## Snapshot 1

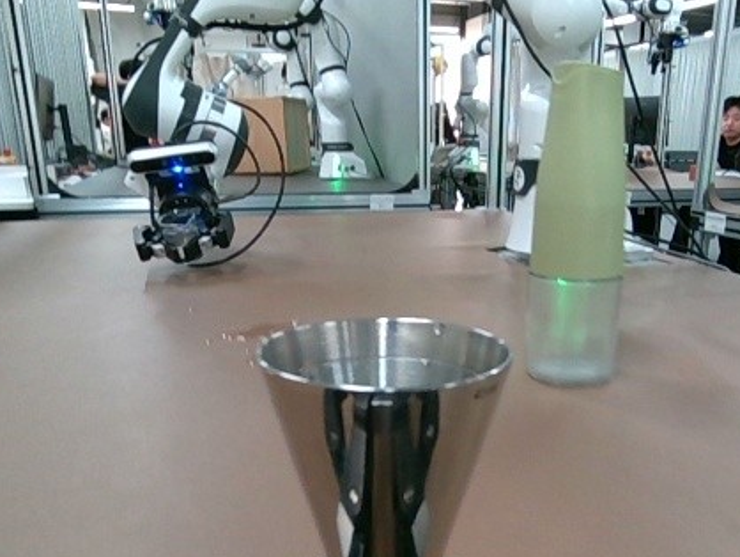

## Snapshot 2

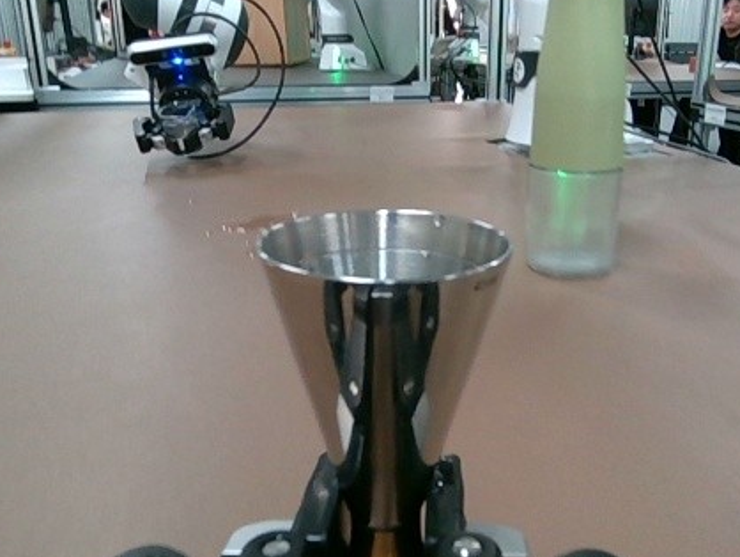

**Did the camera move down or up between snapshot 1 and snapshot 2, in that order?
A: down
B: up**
A

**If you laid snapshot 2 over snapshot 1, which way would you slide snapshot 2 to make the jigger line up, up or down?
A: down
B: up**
A

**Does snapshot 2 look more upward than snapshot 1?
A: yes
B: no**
B

